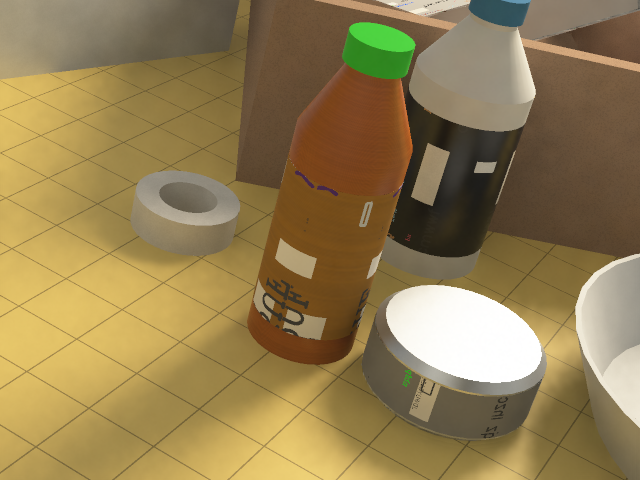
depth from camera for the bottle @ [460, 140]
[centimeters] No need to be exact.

around 66cm

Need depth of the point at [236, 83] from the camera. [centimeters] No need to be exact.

around 87cm

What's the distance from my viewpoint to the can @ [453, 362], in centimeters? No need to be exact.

around 58cm

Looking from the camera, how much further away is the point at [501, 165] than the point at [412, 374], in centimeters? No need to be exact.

around 11cm

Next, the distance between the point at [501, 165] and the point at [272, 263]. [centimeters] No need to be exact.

around 16cm

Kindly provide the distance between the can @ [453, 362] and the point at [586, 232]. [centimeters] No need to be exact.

around 23cm

